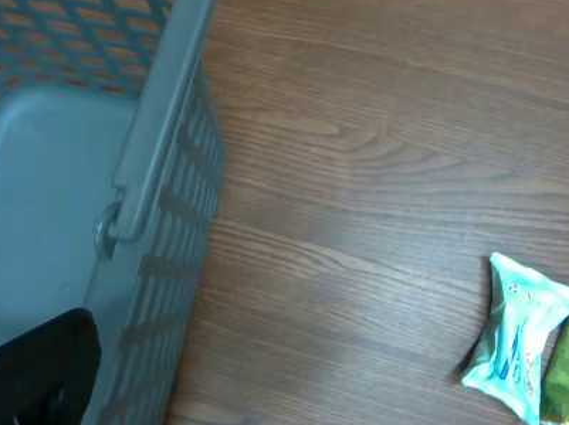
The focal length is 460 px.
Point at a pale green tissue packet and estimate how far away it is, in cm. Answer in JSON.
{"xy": [534, 301], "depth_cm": 40.5}
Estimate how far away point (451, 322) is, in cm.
42.9
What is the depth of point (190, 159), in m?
0.31
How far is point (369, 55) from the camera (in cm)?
49.5
